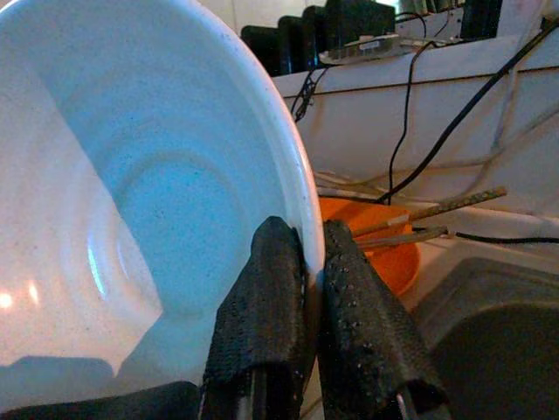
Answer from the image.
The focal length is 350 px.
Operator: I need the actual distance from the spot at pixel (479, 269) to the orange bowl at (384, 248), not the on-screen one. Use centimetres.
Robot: 11.1 centimetres
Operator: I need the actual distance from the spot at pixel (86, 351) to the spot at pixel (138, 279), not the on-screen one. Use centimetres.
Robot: 3.6 centimetres
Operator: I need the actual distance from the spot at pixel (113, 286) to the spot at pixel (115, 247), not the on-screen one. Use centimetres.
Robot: 1.7 centimetres
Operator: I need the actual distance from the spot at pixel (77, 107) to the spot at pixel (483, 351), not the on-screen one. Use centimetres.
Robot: 35.2 centimetres
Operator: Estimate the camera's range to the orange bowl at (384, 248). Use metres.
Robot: 0.357 metres
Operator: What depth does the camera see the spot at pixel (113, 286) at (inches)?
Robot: 6.1 inches
